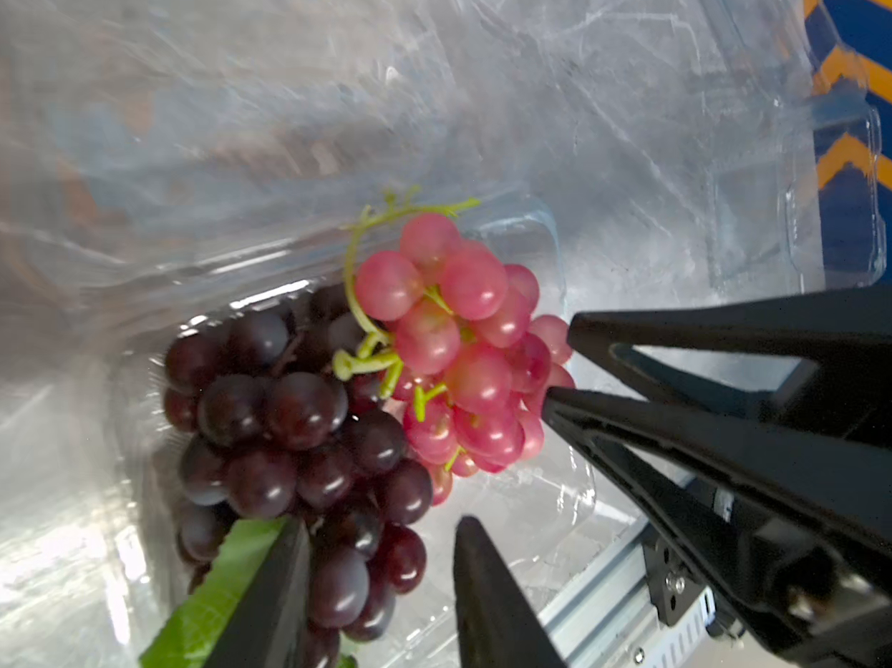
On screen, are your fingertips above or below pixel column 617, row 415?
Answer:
In the picture, the fingertips are below pixel column 617, row 415.
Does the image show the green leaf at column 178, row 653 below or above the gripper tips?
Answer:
In the image, the green leaf at column 178, row 653 is below the gripper tips.
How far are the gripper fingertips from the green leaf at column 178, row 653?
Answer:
About 2.6 inches from the green leaf at column 178, row 653.
